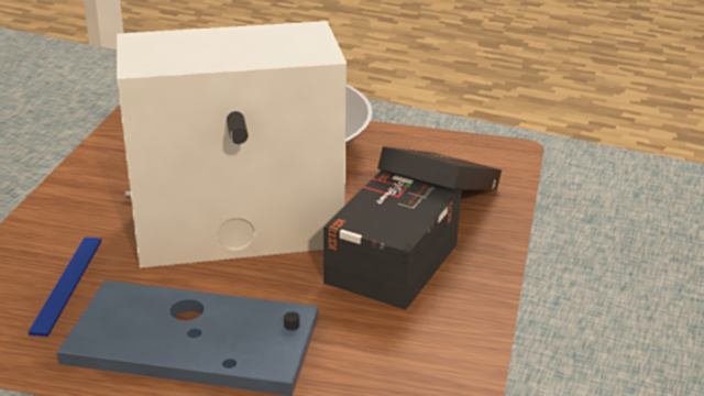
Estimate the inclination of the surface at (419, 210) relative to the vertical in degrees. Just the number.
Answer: 90
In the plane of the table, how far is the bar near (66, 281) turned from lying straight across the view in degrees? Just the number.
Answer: 84
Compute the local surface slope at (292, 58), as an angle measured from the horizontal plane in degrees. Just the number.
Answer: 0
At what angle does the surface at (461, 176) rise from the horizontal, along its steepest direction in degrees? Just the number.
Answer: 88
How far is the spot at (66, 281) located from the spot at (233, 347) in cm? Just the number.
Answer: 15.0
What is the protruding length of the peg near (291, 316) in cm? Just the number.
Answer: 0.8
